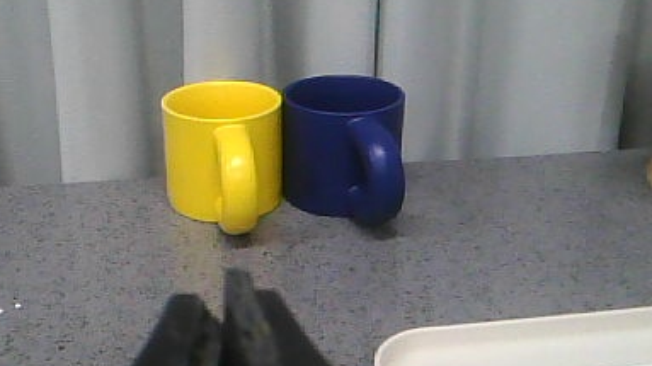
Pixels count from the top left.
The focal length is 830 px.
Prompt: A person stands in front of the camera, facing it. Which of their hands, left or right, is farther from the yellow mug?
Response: left

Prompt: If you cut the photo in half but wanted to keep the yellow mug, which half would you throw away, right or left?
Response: right

